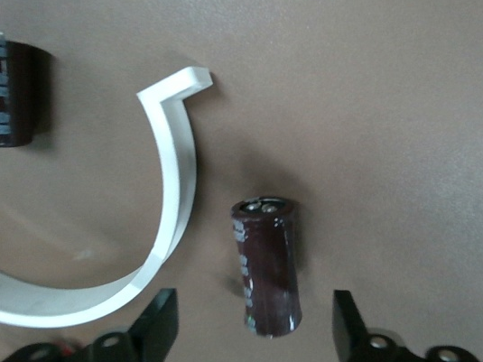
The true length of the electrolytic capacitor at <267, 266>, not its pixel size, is 65 millimetres.
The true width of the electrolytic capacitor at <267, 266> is 25 millimetres.
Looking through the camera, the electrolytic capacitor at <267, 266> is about 152 millimetres away.
